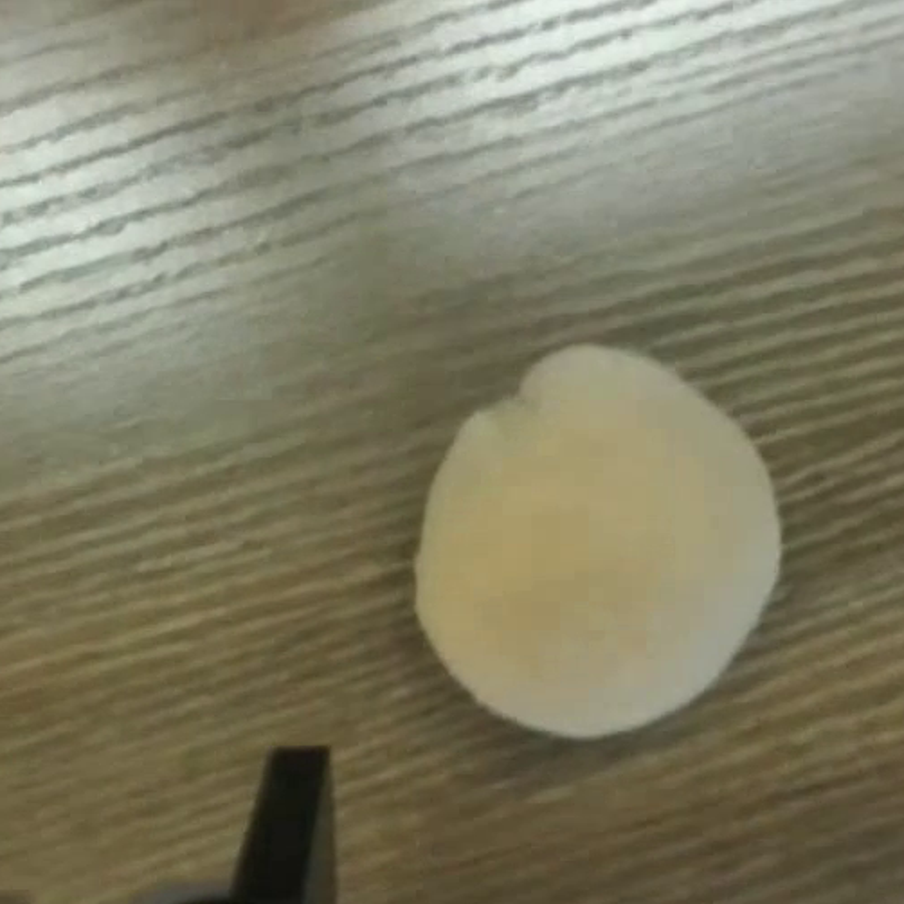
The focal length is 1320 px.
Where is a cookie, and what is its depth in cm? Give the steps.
Pixel: (595, 546)
Edge pixels: (472, 697), (711, 402)
Size in the image = sqrt((711 - 472)^2 + (697 - 402)^2) = 380 px
Actual size ≈ 5.9 cm
Depth = focal length * actual size / size in the image = 1320 * 5.9 / 380 = 20.5 cm
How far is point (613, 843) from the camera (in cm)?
21.3
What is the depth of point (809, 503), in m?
0.207
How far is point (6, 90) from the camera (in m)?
0.203
